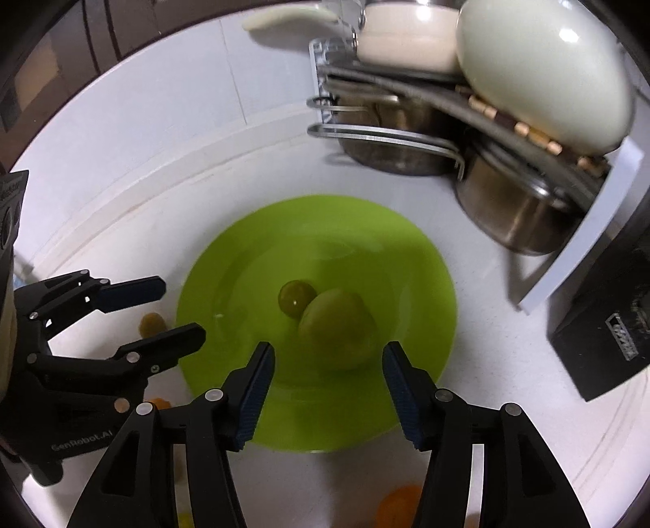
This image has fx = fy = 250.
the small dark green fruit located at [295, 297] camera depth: 179 millimeters
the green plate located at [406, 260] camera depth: 196 millimeters
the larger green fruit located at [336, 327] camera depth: 138 millimeters
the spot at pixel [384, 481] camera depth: 119 millimeters
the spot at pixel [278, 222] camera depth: 235 millimeters
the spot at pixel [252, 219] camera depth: 234 millimeters
